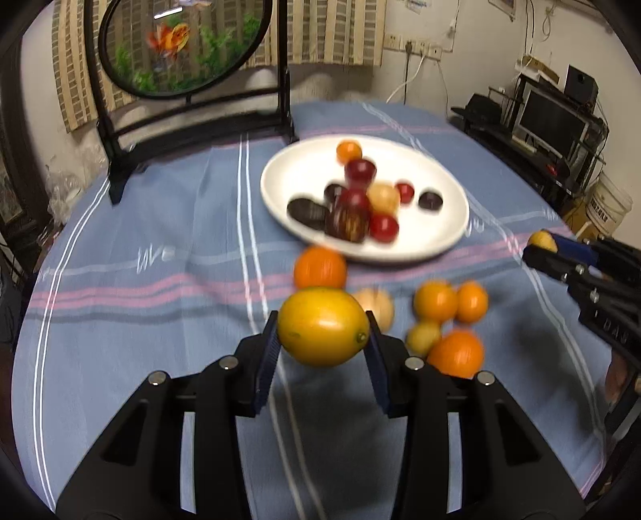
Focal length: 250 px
Tell me the distance from the viewpoint to the point at (407, 331).
19.0 cm
Tell me the distance from the viewpoint to the point at (278, 88).
36.0 cm
Tell me the distance from the viewpoint to the point at (373, 54).
71.9 cm
Tell me the distance from the viewpoint to the point at (331, 386).
16.2 cm
Tell me the distance from the viewpoint to the point at (262, 103).
91.6 cm
Tell me the distance from the viewpoint to the point at (361, 234).
22.1 cm
